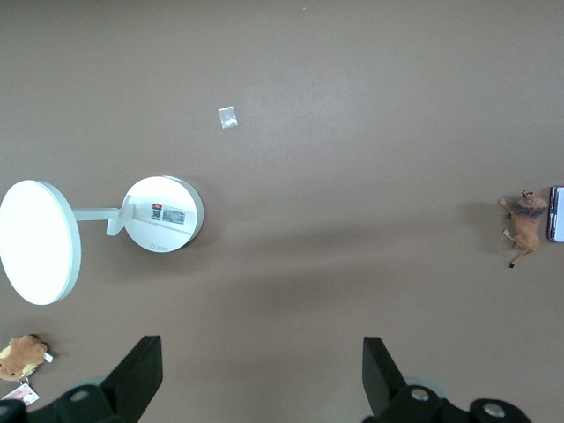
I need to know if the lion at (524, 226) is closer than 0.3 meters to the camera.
No.
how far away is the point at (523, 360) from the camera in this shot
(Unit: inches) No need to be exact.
Around 22 inches.
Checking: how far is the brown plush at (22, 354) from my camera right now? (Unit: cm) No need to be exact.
Around 57 centimeters.
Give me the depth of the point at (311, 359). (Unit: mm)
Around 575 millimeters.
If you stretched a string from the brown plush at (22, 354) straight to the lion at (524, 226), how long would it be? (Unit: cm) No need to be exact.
Around 82 centimeters.
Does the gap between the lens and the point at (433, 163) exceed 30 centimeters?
Yes.
